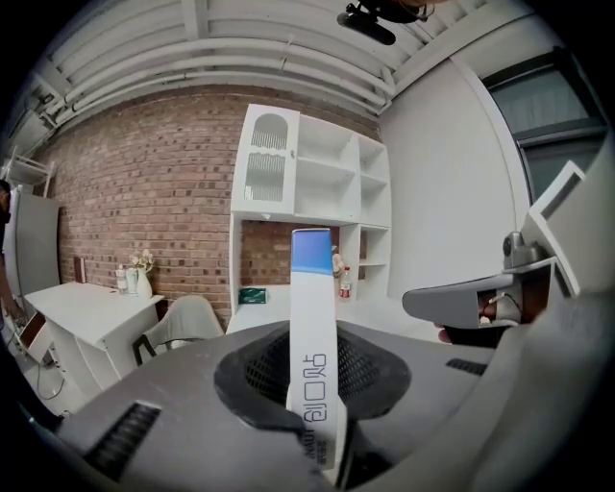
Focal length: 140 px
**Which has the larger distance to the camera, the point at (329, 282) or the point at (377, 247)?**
the point at (377, 247)

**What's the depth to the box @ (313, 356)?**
62 millimetres

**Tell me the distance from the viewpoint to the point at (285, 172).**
683 millimetres

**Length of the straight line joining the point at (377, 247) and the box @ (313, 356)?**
1123 millimetres

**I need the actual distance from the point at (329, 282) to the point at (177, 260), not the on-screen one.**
1133 millimetres

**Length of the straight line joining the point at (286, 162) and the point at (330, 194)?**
462 millimetres

